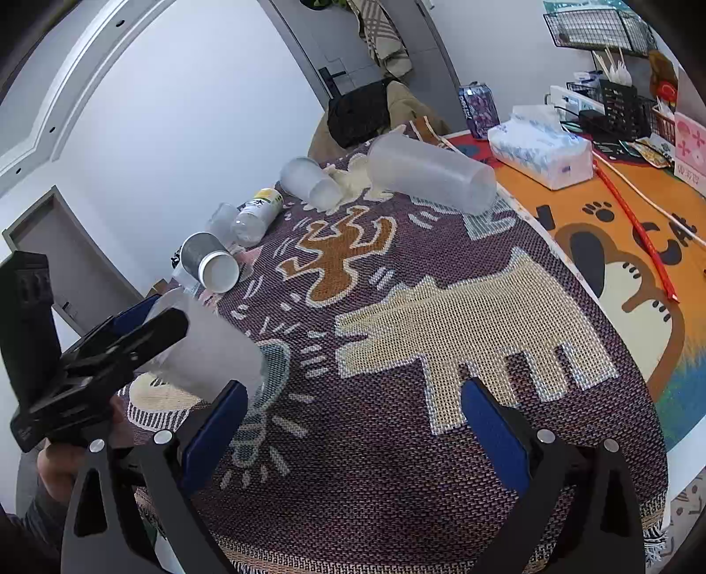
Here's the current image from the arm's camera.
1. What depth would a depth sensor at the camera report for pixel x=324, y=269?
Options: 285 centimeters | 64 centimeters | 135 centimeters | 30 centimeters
30 centimeters
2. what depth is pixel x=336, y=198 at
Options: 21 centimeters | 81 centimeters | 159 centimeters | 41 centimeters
41 centimeters
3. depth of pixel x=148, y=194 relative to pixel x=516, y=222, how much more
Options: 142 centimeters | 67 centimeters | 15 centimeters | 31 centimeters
142 centimeters
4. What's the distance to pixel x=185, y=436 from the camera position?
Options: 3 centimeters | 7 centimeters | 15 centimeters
7 centimeters
